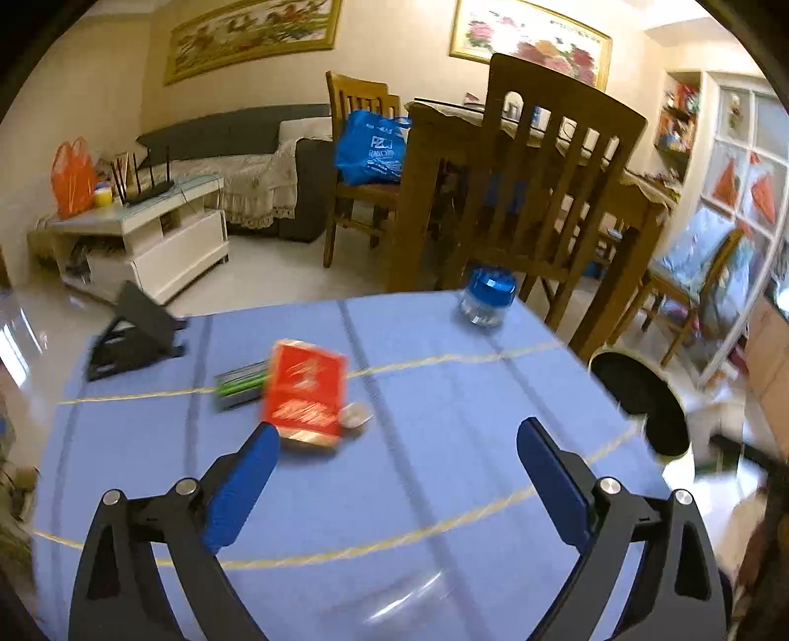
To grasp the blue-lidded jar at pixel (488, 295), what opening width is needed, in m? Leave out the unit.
0.059

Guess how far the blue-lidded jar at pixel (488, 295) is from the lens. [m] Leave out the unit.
0.346

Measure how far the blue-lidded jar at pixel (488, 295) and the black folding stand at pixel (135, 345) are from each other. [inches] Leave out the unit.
16.4

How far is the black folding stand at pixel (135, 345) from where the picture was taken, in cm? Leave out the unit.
24.2

